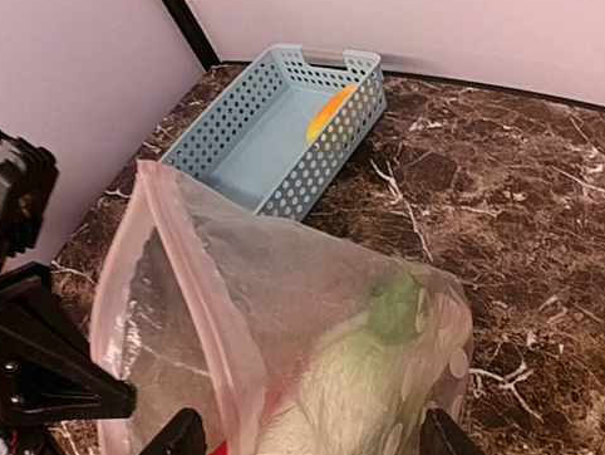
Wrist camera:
Question: Does the surface at 16,336 fall at a range of less than 4 inches from the camera? Yes or no?
Answer: No

Question: So how far away from us is the surface at 84,312 in this picture? Roughly is fine.
Answer: 23 inches

Question: How far away from the viewer does the surface at 117,185 sit? Roughly is fine.
Answer: 29 inches

Question: Tell me which of the surface at 1,346 and the surface at 596,375 sits nearer to the lens.
Answer: The surface at 1,346

Question: Please identify which of the surface at 600,406 and the surface at 437,148 is nearest the camera.
Answer: The surface at 600,406

Question: how far away is the surface at 1,346 from the surface at 117,185
Roughly is fine.
Answer: 24 inches

